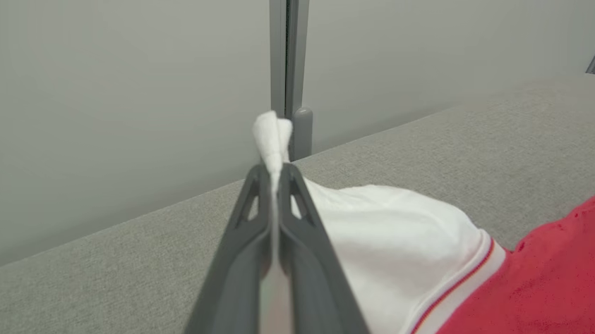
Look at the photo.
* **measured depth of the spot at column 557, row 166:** 34.8 cm
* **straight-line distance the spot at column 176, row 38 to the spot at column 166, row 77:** 5.9 cm
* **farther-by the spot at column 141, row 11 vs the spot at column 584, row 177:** 7.9 cm
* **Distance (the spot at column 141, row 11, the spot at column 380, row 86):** 44.0 cm
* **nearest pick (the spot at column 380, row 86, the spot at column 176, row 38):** The spot at column 176, row 38
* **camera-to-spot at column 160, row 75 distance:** 47.7 cm
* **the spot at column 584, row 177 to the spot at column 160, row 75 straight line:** 51.2 cm
